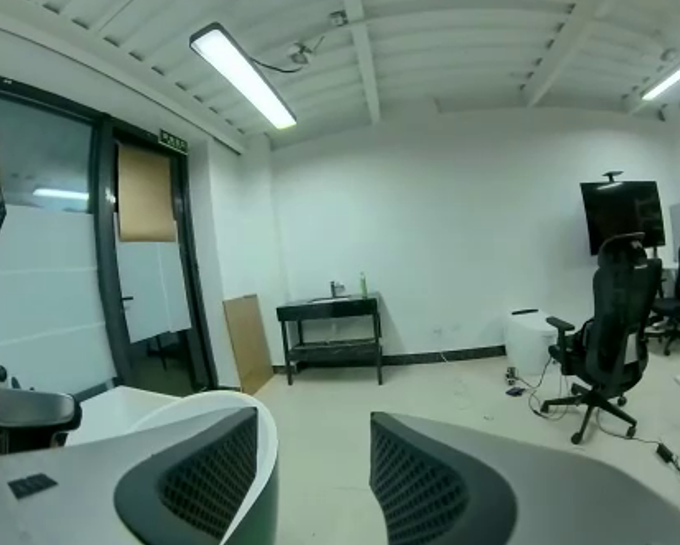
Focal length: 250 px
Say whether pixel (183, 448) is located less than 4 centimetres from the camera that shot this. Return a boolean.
false
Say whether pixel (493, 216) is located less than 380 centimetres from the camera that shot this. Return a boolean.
true
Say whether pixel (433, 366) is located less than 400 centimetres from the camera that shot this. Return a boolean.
true
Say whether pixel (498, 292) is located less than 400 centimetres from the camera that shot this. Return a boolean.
true
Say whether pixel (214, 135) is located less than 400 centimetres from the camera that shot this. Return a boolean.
true
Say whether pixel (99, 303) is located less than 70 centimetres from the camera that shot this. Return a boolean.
false
